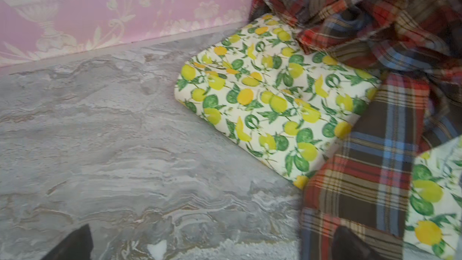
Would a person carrying the lemon-print cloth at (284, 99) over to the plaid shirt at (453, 17) have to move it toward the right or the left side of the photo?
1. left 2. right
=> 2
When the lemon-print cloth at (284, 99) is moved to the plaid shirt at (453, 17), is the motion up or down in the image?
1. down 2. up
=> 2
Would moving the gripper ahead by 500 mm carry its fingertips past the lemon-print cloth at (284, 99)?
1. Yes 2. No
=> 1
